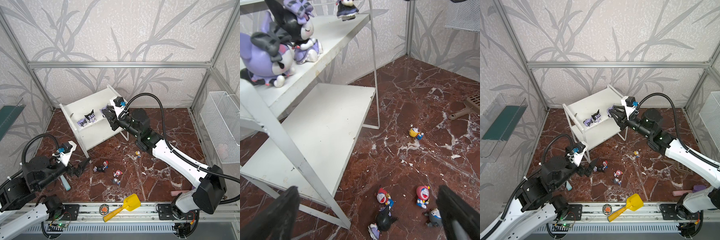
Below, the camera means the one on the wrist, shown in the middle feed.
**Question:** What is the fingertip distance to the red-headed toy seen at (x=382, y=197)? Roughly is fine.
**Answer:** It's 0.28 metres.

